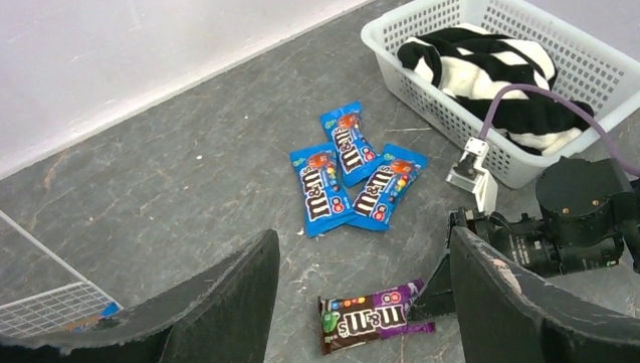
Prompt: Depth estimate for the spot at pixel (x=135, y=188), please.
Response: 0.62 meters

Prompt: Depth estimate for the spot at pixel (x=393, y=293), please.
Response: 0.46 meters

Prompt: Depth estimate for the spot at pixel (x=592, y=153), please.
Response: 0.58 meters

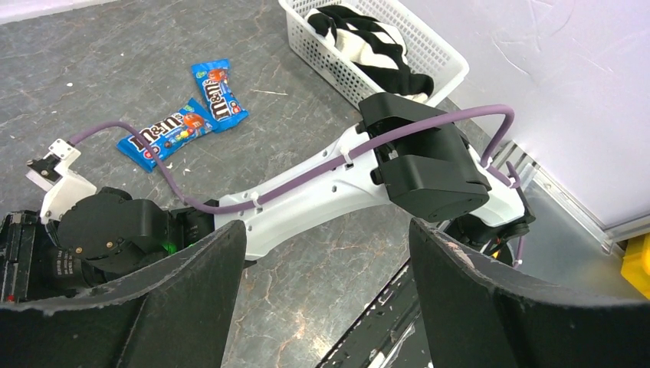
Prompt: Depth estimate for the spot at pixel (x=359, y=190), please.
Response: 0.27 meters

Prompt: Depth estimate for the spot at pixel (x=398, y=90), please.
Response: 0.61 meters

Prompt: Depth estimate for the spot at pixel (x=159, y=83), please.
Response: 0.55 meters

